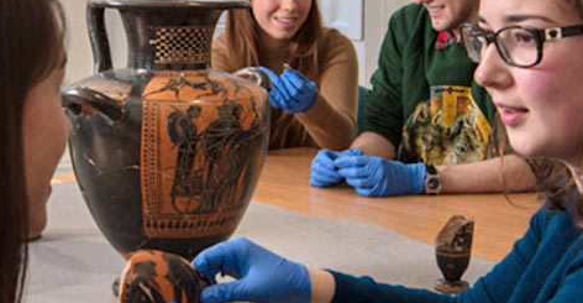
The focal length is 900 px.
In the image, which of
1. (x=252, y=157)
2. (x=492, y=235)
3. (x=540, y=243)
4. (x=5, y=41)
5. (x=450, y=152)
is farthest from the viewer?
(x=450, y=152)

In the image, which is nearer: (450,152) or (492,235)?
(492,235)

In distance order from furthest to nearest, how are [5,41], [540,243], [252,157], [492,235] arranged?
1. [492,235]
2. [252,157]
3. [540,243]
4. [5,41]

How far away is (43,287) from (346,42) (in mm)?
1654

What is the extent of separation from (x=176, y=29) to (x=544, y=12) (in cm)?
61

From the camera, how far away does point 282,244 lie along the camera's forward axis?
167 centimetres

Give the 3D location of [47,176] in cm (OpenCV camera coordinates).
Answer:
(-25, 3, 91)

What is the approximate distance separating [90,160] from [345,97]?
1467mm

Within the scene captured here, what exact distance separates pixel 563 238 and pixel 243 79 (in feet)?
1.97

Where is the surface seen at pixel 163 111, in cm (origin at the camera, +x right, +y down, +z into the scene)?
(-19, -6, 134)

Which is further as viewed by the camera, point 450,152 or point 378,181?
point 450,152

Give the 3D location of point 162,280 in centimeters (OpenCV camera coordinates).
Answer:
(-16, 16, 110)

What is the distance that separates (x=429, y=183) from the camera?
6.77 feet

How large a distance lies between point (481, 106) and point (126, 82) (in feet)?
4.00

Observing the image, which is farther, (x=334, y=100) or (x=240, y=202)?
(x=334, y=100)

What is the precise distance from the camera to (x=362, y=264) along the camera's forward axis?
1.57 metres

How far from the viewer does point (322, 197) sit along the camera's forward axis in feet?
6.71

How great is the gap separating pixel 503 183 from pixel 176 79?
34.6 inches

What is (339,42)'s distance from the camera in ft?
9.45

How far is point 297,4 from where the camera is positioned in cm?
277

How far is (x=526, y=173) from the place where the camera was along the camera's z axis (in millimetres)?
2061

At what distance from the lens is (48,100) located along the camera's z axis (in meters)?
0.85

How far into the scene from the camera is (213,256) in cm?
123
